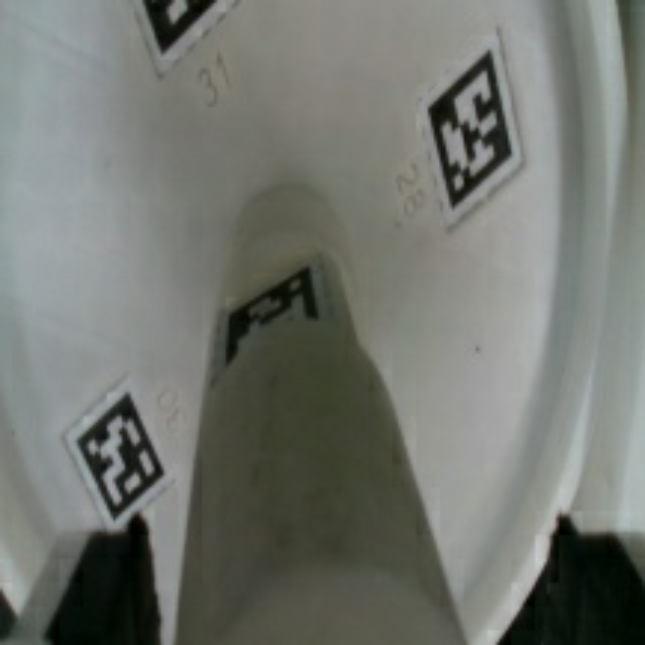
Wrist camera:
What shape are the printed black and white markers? The markers are square.
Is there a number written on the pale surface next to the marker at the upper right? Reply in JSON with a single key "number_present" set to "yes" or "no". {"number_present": "yes"}
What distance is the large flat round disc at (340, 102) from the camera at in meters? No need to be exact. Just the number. 0.14
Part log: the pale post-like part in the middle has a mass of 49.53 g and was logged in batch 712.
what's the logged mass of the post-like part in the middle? Its logged mass is 49.53 g.
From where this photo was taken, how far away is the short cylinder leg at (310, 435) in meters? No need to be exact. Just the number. 0.07
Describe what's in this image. A tapered grey-white post-like part is seen close up between dark gripper tips, over a pale rounded surface with several black and white square markers and faint handwritten numbers.
